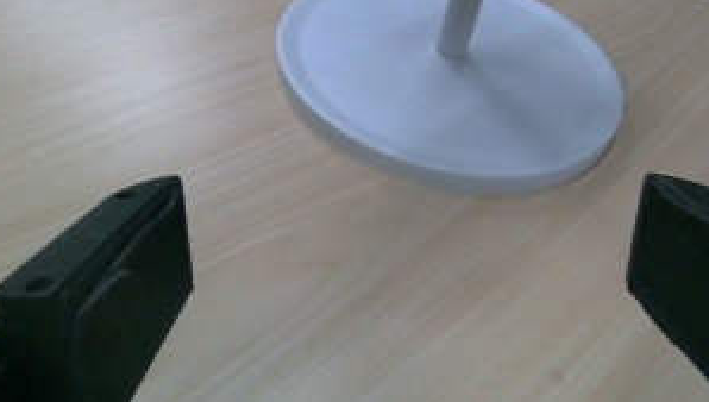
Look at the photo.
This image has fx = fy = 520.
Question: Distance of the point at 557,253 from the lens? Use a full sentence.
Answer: The distance from the camera to the point at 557,253 is 0.233 m.

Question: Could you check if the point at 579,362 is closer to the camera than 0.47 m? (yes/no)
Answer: yes

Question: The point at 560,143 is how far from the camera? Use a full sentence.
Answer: The picture puts the point at 560,143 at a depth of 0.265 m.

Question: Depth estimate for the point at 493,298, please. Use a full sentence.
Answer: The camera sees the point at 493,298 at a depth of 0.214 m.

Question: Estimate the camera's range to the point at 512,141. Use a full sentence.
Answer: From the viewpoint of this photo, the point at 512,141 is 0.262 m away.

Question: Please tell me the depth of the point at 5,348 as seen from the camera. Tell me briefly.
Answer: The depth at the point at 5,348 is 0.062 m.

